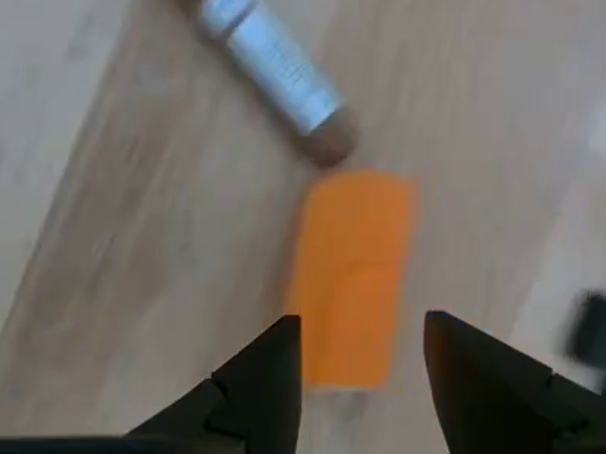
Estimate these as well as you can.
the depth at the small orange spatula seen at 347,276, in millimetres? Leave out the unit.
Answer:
127
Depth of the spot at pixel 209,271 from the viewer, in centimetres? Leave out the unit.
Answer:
12.6
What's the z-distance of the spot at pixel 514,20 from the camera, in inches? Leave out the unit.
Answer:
5.8
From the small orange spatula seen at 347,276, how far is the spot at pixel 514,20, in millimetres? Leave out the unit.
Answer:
94
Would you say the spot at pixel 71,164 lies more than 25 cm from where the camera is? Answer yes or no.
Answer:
No
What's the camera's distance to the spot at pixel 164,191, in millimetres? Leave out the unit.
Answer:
121
